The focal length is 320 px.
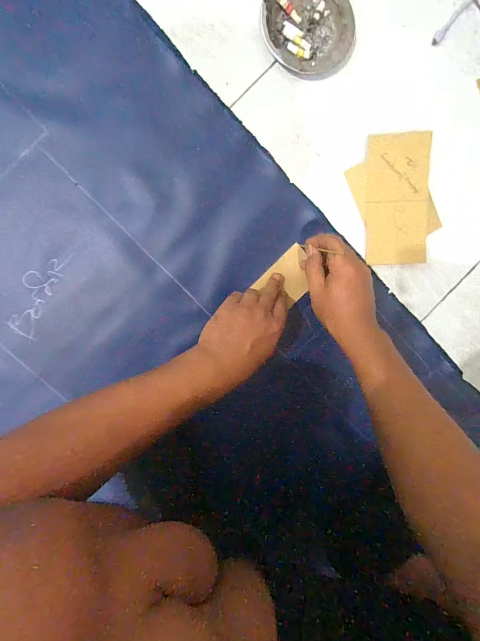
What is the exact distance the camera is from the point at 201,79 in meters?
0.388

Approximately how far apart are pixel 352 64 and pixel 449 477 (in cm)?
51.3

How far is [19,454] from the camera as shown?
24.1 cm

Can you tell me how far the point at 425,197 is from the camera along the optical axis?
1.365 ft

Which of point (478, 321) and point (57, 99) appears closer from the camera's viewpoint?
point (57, 99)

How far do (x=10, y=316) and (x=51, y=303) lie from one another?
50 millimetres

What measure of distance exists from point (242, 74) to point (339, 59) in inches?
4.91

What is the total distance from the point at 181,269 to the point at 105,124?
205 mm

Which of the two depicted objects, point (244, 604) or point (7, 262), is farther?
point (7, 262)

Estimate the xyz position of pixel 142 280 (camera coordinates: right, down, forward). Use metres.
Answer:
(-0.128, -0.055, 0.427)

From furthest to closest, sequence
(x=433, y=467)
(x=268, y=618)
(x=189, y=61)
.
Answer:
(x=189, y=61) → (x=433, y=467) → (x=268, y=618)

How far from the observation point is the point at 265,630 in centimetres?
24.7

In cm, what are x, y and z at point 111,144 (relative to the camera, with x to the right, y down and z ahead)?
(-16.3, -22.5, 40.4)

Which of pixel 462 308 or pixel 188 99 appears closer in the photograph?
pixel 188 99

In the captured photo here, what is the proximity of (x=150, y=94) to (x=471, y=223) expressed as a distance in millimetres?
485

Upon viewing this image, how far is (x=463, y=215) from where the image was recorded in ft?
1.487

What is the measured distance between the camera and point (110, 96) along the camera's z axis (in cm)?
39.8

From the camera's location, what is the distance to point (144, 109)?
40.2 cm

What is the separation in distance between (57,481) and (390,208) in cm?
46.8

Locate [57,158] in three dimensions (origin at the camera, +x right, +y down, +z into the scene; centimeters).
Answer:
(-22.4, -20.1, 39.5)

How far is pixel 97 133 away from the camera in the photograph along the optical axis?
15.80 inches

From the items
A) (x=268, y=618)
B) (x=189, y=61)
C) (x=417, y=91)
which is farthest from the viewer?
(x=417, y=91)

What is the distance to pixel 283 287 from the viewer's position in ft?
1.423
